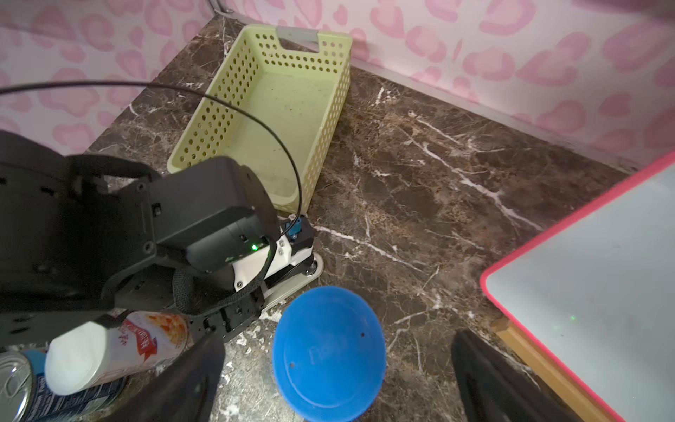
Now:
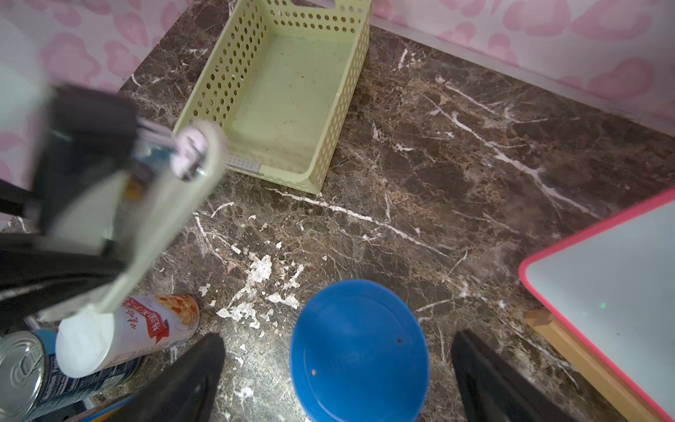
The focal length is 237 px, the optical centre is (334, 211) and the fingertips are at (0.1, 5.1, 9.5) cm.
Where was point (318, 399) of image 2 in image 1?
[296, 387]
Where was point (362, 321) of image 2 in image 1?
[334, 319]
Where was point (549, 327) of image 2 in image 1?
[508, 333]
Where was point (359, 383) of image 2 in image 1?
[328, 372]
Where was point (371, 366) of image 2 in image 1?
[340, 356]
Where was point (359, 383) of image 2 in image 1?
[329, 372]
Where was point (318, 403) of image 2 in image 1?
[295, 391]
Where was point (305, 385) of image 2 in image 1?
[285, 378]
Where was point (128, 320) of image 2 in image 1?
[119, 337]
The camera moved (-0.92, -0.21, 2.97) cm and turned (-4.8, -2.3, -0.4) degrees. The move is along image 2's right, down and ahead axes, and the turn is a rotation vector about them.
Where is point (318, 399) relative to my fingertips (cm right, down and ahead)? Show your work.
Match in image 1: (296, 387)
Lens distortion: small
Corrected for the turn = (296, 387) rotated by (4.8, 2.3, 0.4) degrees = (306, 357)
Shift in y = 357 − 399 = -42 px
Pixels from centre = 357 − 211 = 146 px
Depth = (focal length × move down − pixels from centre × move ahead) ÷ shift = (237 × (-0.21) − 146 × 2.97) ÷ (-42) = (-49.77 − 433.62) ÷ (-42) = -483.39 ÷ (-42) = 11.5 cm
Right of the camera ≈ -0.8 cm
Down from the camera ≈ 8.5 cm
Offset = (right, down, depth) − fingertips = (-0.8, 8.5, 11.5) − (0.1, 5.1, 9.5) = (-0.9, 3.4, 2.0) cm
Between the fingers? no
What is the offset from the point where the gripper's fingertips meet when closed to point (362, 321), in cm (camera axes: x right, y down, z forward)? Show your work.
Match in image 1: (334, 319)
Lens distortion: small
Corrected for the turn = (334, 319) rotated by (4.8, 2.3, 0.4) degrees = (343, 296)
Shift in y = 296 − 321 = -25 px
Pixels from centre = 296 − 211 = 85 px
Depth = (focal length × move down − pixels from centre × move ahead) ÷ shift = (237 × (-0.21) − 85 × 2.97) ÷ (-25) = (-49.77 − 252.45) ÷ (-25) = -302.22 ÷ (-25) = 12.1 cm
Right of the camera ≈ 1.4 cm
Down from the camera ≈ 5.2 cm
Offset = (right, down, depth) − fingertips = (1.4, 5.2, 12.1) − (0.1, 5.1, 9.5) = (1.3, 0.1, 2.6) cm
Between the fingers? no
